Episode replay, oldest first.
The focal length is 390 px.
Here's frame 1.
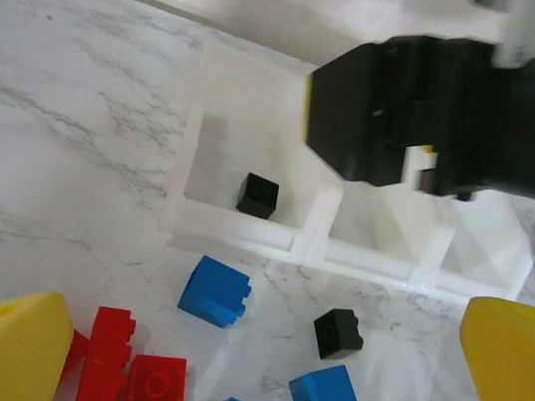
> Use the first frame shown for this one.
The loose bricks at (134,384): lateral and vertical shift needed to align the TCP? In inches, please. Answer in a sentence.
Go 3.0 inches left and 5.3 inches down.
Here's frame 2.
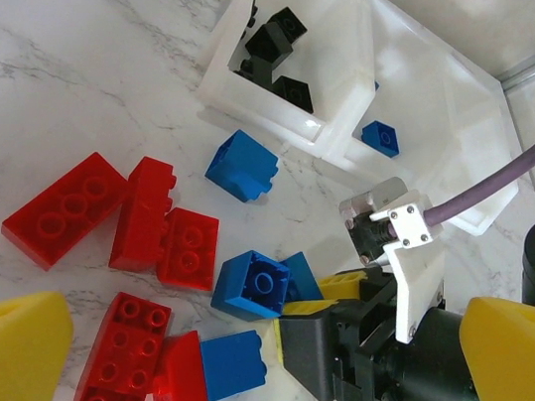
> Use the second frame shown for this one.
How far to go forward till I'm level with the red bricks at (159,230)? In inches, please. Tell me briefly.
Approx. 4.5 inches.
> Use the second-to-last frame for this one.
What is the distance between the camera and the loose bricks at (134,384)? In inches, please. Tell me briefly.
Close to 8.9 inches.
